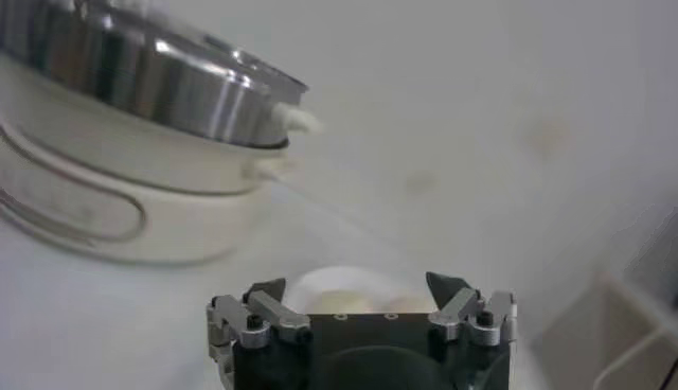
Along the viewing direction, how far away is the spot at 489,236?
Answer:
678 mm
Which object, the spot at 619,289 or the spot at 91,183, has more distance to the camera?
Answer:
The spot at 619,289
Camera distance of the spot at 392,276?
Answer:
702 mm
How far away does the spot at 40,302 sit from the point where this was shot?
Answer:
257 mm
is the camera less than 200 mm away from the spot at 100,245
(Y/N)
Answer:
N
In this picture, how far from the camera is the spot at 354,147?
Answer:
701 mm
